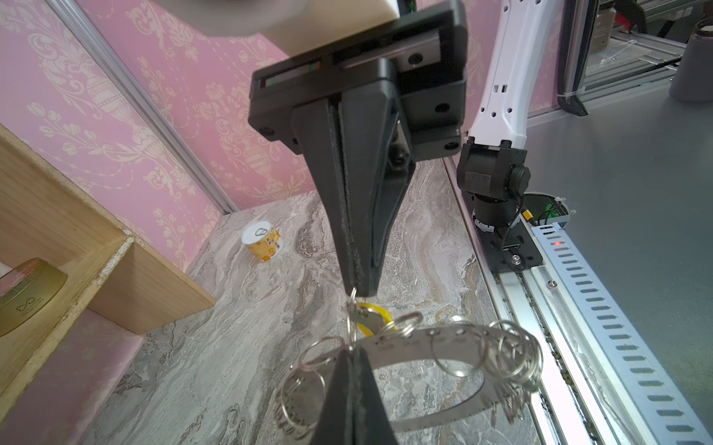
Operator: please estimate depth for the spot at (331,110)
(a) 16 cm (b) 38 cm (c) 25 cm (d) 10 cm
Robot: d
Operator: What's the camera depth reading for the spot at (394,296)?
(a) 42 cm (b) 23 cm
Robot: a
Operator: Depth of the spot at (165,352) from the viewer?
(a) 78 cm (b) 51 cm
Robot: b
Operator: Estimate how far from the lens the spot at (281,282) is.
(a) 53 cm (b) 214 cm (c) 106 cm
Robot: a
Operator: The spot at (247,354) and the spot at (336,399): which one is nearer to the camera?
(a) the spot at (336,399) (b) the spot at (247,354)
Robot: a
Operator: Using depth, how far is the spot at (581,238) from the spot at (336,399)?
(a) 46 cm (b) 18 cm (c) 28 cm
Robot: a
